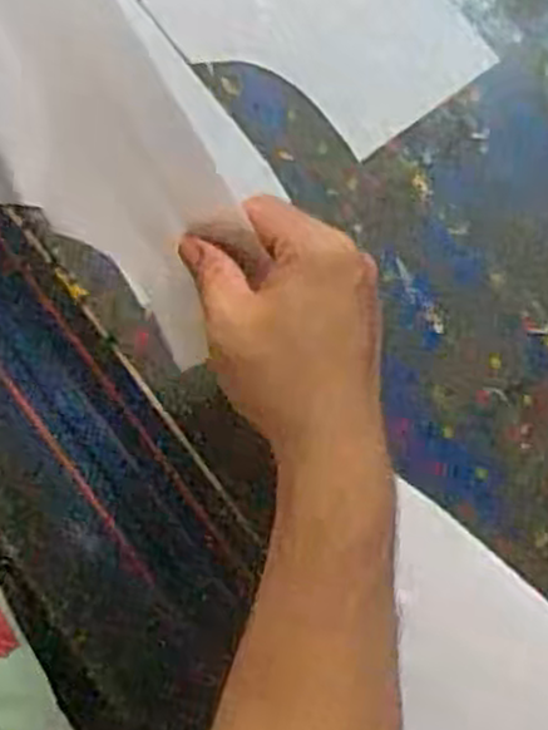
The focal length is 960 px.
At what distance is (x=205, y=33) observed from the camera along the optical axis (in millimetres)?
590

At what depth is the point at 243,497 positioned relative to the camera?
0.553 meters

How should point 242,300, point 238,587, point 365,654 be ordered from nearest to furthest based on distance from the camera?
point 365,654 → point 242,300 → point 238,587

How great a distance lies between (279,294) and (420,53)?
0.816ft

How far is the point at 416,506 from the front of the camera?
0.560 meters

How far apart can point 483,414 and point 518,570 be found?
89mm

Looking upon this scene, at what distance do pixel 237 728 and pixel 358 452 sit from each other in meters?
0.122

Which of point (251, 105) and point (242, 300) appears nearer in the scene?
point (242, 300)

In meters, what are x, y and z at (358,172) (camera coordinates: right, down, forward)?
(0.052, -0.119, 0.586)

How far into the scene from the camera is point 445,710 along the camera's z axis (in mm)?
558

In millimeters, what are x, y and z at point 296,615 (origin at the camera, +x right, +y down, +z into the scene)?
(9, 103, 403)

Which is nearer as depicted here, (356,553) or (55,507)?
(356,553)

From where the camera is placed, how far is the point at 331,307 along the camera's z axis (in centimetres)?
42.6

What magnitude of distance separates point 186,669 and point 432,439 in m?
0.192

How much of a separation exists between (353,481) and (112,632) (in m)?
0.219

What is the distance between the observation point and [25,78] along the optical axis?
54.2 centimetres

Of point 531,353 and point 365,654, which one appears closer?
point 365,654

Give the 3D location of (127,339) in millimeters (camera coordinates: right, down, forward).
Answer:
(-88, -15, 567)

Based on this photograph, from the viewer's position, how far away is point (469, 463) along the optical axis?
0.562m

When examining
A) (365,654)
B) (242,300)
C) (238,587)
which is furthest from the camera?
(238,587)

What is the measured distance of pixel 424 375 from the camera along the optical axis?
56.9 cm

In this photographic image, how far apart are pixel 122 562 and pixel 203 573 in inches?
1.93

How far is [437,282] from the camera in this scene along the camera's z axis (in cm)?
57.3
